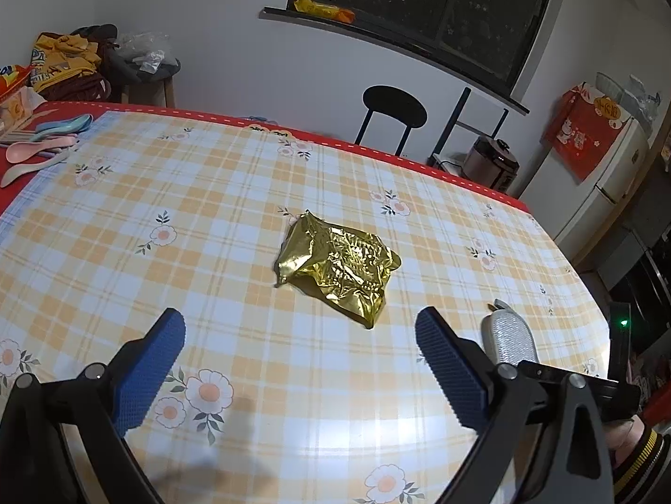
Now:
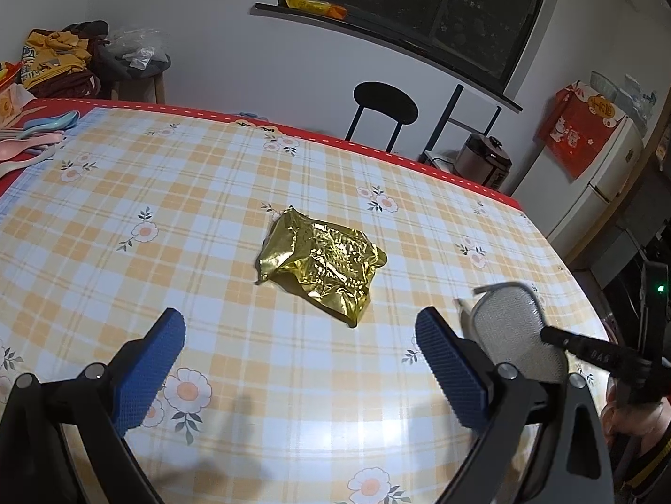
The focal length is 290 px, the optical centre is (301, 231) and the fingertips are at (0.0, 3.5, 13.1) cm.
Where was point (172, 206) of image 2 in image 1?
[190, 210]
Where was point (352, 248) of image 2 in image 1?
[367, 252]
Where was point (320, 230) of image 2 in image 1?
[336, 233]
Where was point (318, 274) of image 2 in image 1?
[335, 277]
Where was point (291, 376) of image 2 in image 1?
[311, 377]
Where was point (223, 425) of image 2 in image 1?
[244, 425]
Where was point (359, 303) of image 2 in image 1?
[375, 305]
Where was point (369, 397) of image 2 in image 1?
[385, 397]
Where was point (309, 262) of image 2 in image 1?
[327, 265]
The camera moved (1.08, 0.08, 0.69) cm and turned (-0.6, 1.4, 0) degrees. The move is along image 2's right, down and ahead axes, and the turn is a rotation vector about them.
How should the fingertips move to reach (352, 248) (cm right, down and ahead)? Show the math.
In image 1: (367, 252)
Lens distortion: small
Without the rotation = (367, 252) rotated by (0.6, -1.4, 0) degrees = (360, 249)
Parallax in x = 360 - 352 = 8 px, too small to triangulate
Depth ≈ 32.3 cm
Right of the camera ≈ 5.8 cm
Down from the camera ≈ 2.0 cm
Offset = (right, down, depth) - fingertips = (5.8, 2.0, 32.3) - (0.0, 3.5, 13.1) = (5.8, -1.5, 19.2) cm
Between the fingers? no
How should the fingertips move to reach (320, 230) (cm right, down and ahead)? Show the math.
In image 1: (336, 233)
Lens distortion: small
Without the rotation = (336, 233) rotated by (0.6, -1.4, 0) degrees = (329, 230)
Parallax in x = 329 - 320 = 9 px, too small to triangulate
Depth ≈ 32.4 cm
Right of the camera = (x - centre x) · depth / focal length = (320 - 301) · 32.4 / 290 = 2.1 cm
Down from the camera = (y - centre y) · depth / focal length = (230 - 231) · 32.4 / 290 = -0.1 cm
Offset = (right, down, depth) - fingertips = (2.1, -0.1, 32.4) - (0.0, 3.5, 13.1) = (2.1, -3.6, 19.3) cm
Between the fingers? no
